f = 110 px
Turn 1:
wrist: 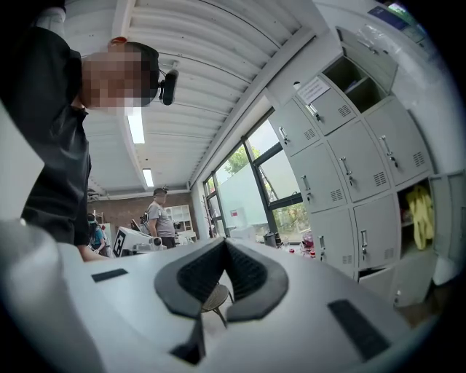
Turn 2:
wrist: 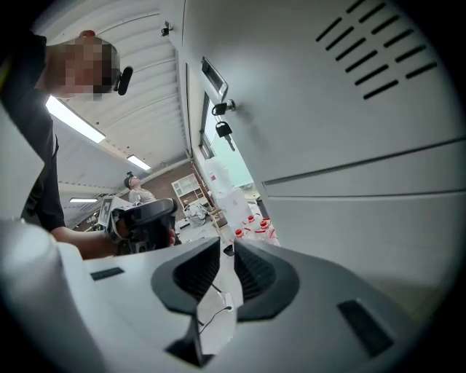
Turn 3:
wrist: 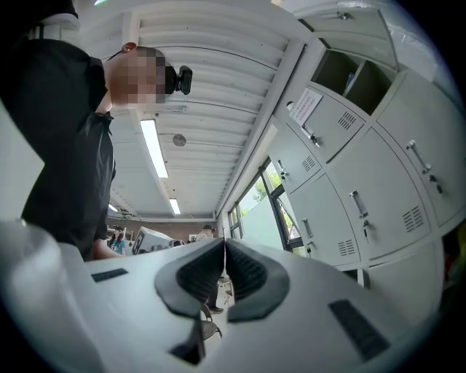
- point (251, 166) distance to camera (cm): 226
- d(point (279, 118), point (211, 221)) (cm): 449
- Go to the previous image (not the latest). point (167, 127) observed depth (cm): 243
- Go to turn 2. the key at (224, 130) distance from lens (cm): 15
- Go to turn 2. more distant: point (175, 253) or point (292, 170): point (292, 170)
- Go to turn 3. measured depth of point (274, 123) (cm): 142
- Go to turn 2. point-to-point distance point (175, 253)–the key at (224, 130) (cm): 16
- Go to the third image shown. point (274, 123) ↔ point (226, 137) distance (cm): 90
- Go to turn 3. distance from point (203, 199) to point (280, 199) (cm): 268
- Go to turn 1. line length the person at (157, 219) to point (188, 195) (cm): 331
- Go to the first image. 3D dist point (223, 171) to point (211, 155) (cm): 61
